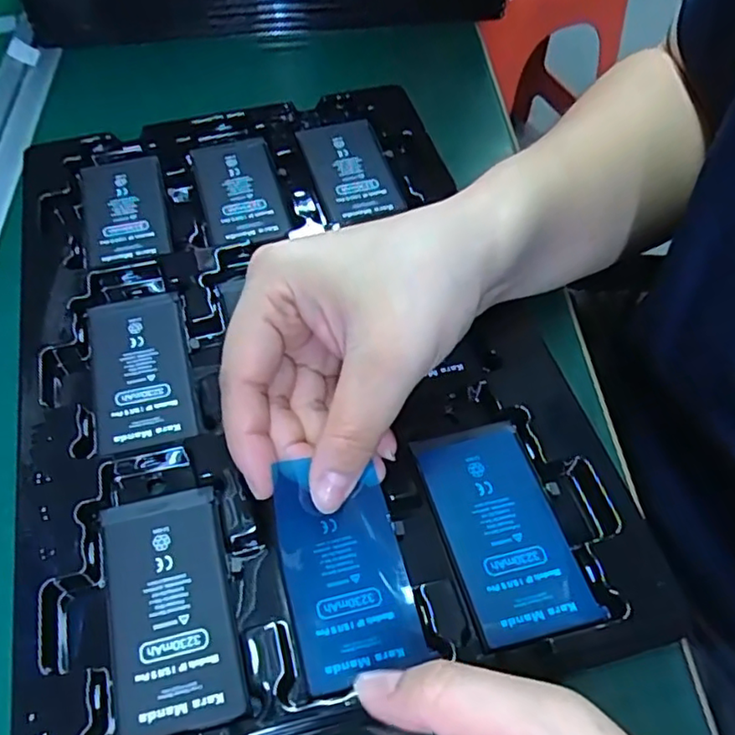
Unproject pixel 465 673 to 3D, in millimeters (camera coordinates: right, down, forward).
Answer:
(27, 85, 165)

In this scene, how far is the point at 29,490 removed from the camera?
228 millimetres

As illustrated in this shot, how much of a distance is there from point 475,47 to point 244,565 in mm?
396

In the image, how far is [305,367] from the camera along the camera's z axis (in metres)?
0.24

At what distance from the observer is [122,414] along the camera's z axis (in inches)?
10.01

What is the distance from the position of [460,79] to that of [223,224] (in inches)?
9.12

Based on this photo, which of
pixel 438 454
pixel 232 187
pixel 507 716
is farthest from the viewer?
pixel 232 187

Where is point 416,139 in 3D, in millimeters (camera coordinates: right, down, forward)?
(27, -127, 364)

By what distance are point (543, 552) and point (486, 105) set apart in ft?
1.14

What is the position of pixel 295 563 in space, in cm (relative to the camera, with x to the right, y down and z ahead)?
(-2.7, 7.3, 21.9)

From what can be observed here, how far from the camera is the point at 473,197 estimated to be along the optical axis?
0.24 meters

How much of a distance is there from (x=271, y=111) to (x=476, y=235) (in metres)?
0.21

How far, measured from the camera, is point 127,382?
0.27 m

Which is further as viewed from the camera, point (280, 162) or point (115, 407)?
point (280, 162)

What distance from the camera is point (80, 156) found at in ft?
1.17

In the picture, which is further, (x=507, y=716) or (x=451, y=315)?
(x=451, y=315)

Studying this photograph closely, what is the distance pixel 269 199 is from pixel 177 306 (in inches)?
3.30

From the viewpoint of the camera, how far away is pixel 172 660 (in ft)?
0.65

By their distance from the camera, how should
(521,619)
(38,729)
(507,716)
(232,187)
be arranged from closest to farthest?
(507,716), (38,729), (521,619), (232,187)

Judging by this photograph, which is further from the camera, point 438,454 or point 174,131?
point 174,131

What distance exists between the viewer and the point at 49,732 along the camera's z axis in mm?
177

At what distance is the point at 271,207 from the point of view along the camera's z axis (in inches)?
13.20

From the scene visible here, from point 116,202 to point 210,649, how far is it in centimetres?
24.2
